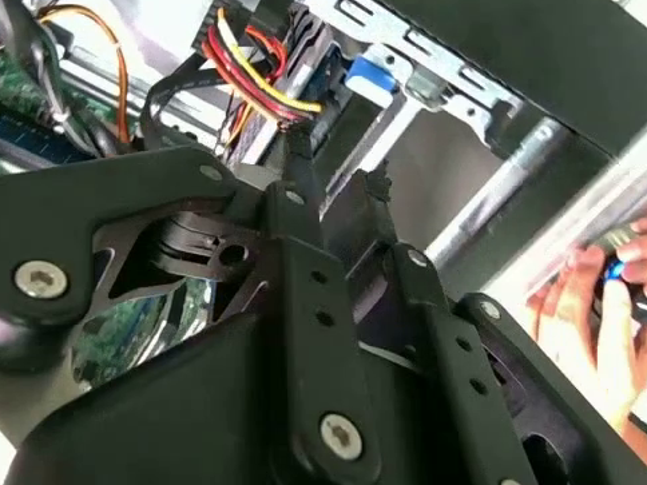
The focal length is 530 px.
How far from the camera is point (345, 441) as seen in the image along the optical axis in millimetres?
66

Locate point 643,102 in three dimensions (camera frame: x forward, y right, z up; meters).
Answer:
(0.175, 0.103, 0.045)

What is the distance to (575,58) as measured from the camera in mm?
166

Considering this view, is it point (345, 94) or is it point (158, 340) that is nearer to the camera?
point (345, 94)

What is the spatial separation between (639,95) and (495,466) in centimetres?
14.9

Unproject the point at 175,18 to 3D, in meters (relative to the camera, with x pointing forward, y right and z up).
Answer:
(0.310, -0.090, 0.137)

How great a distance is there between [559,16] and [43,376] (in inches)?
6.46

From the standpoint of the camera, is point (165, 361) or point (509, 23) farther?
point (509, 23)

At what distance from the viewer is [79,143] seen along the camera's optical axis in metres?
0.27

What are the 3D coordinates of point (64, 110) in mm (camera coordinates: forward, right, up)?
(257, -131, 67)

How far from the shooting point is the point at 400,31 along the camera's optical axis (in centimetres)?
16.2

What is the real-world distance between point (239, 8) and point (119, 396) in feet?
0.55

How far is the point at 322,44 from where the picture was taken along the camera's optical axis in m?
0.19

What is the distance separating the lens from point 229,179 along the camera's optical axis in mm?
111

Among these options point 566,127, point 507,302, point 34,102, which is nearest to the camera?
point 566,127

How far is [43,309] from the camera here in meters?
0.06

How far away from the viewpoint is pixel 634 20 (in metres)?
0.16

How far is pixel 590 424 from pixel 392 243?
0.06 m

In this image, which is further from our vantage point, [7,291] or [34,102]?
[34,102]

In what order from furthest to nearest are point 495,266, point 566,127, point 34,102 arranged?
point 34,102
point 495,266
point 566,127

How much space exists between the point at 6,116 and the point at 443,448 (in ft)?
1.11

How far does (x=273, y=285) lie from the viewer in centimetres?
9.0
